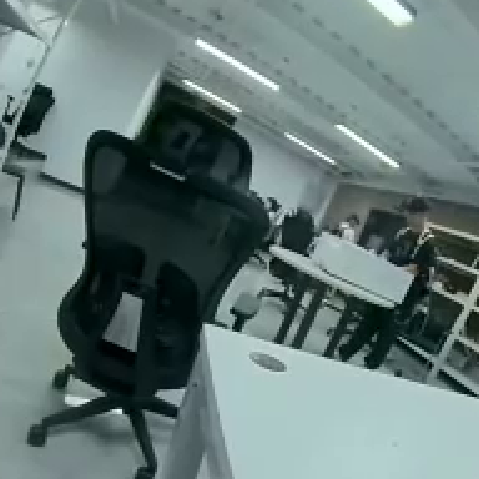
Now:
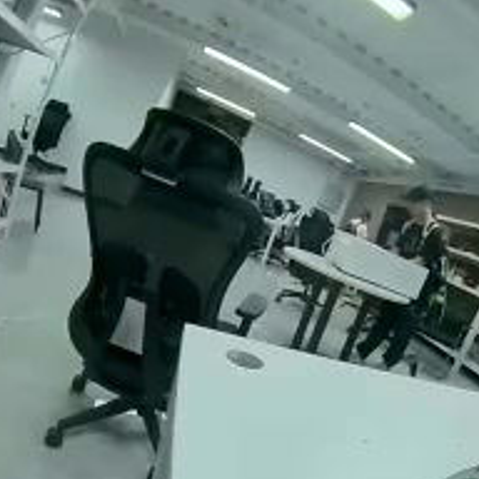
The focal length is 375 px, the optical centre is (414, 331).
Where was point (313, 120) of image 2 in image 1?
[299, 120]
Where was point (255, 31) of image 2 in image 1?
[249, 26]
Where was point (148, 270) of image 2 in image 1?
[145, 265]
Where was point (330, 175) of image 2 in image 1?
[312, 176]
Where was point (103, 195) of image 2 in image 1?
[104, 186]
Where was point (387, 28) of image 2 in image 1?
[384, 33]
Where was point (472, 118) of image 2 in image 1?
[460, 127]
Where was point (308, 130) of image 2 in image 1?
[293, 130]
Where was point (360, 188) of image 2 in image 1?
[341, 190]
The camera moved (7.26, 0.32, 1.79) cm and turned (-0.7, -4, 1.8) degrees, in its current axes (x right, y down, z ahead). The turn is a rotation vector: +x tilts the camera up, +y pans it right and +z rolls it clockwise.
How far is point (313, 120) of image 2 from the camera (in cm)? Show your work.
Match in image 1: (299, 120)
Lens distortion: too large to triangulate
Depth ≈ 505.4 cm
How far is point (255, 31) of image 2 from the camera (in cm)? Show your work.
Match in image 1: (249, 26)
Lens distortion: too large to triangulate
Depth ≈ 354.3 cm
